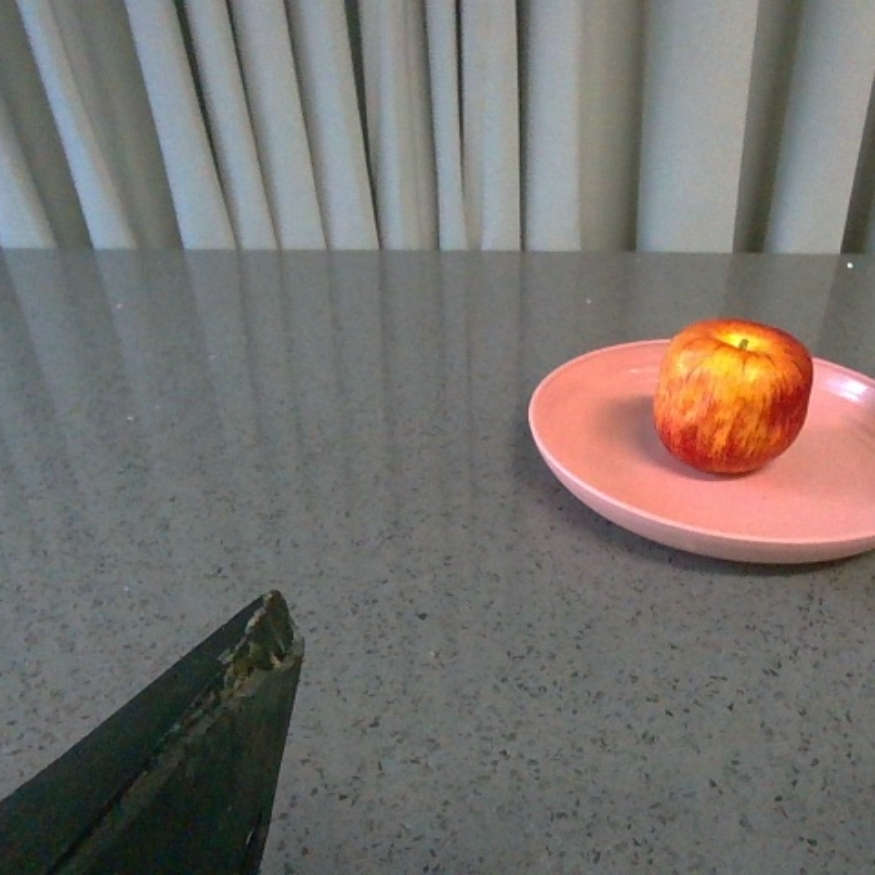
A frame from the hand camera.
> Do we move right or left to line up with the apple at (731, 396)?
right
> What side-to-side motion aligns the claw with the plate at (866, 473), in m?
right: 0.157 m
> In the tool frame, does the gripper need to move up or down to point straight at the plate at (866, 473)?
down
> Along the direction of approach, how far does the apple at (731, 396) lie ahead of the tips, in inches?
7.8 in
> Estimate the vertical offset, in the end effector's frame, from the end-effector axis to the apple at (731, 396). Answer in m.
down: 0.065 m
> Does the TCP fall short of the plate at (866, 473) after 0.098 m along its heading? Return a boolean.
true
